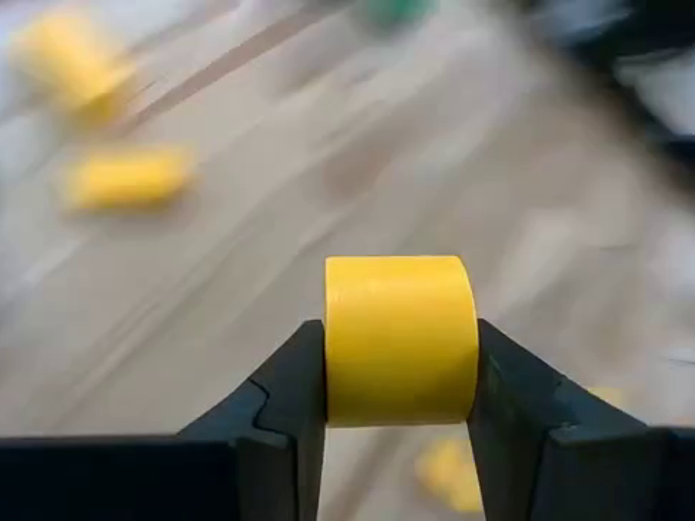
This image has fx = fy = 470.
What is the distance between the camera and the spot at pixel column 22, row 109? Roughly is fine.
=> Depth: 269mm.
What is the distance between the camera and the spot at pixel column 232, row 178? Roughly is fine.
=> Depth: 305mm.
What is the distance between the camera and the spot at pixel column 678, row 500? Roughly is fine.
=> Depth: 42mm.
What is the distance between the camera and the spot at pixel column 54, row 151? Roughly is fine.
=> Depth: 268mm.
